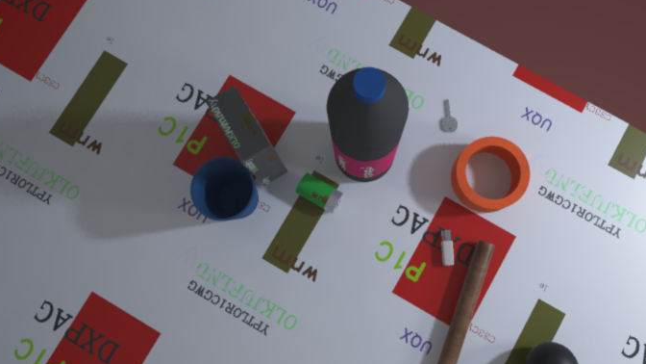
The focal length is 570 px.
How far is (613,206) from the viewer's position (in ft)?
2.624

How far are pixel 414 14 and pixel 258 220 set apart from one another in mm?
390

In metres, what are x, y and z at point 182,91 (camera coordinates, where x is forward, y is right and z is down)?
(0.864, -0.210, -0.134)

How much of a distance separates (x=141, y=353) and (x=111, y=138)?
31.4 cm

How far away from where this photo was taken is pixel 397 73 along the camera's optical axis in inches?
33.47

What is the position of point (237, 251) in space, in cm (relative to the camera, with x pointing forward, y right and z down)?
(82.1, -12.1, 10.0)

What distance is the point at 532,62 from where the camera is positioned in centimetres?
179.9

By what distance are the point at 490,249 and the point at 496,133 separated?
17.5cm

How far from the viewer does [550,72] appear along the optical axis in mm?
1790

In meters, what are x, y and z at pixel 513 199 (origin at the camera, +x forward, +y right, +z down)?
(0.762, 0.261, 0.024)

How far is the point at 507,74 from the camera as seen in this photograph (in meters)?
0.840

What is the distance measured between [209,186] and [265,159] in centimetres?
12.0

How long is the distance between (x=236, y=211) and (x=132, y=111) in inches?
8.64

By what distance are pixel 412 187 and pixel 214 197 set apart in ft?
0.930

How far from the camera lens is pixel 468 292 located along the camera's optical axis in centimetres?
76.9

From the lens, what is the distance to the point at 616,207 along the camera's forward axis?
0.799m

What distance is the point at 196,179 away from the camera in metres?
0.745

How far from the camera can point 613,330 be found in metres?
0.772
